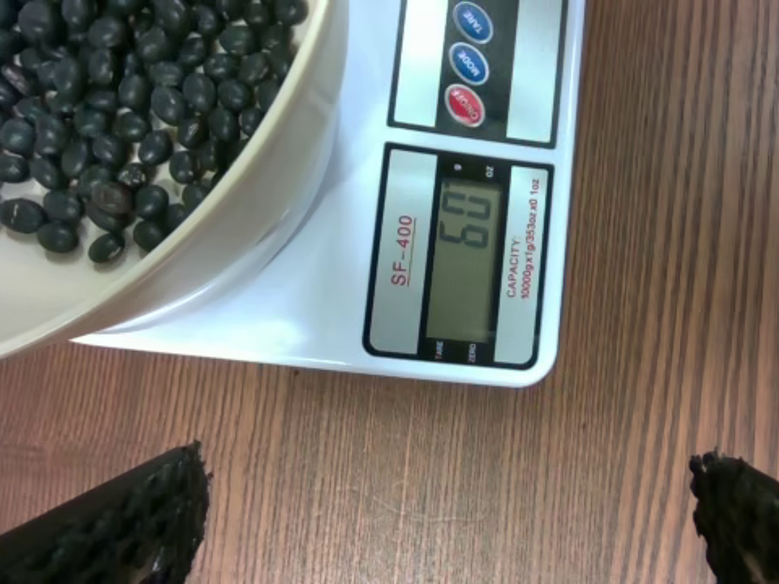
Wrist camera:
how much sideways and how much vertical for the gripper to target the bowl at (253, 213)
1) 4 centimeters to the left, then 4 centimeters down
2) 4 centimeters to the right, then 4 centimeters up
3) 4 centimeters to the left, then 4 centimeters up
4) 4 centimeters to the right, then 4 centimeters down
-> 3
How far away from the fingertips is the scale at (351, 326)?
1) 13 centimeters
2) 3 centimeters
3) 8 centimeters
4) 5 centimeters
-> 3
